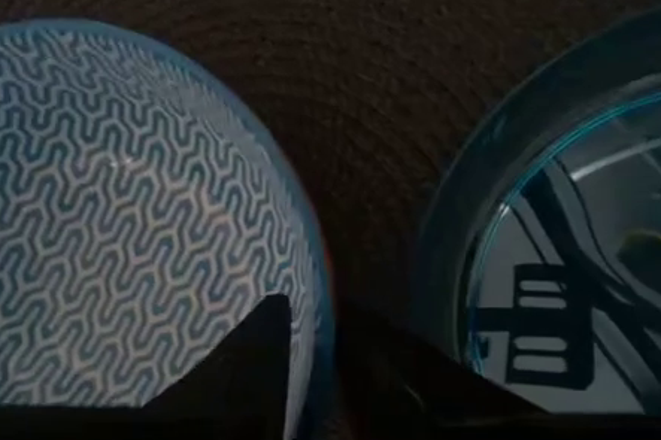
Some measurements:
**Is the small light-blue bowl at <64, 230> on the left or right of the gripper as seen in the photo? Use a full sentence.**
With respect to the fingers, the small light-blue bowl at <64, 230> is located on the left.

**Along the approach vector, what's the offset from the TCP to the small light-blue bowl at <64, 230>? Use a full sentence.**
Looking down the gripper's axis, the fingertips are behind the small light-blue bowl at <64, 230> by 2.5 centimetres.

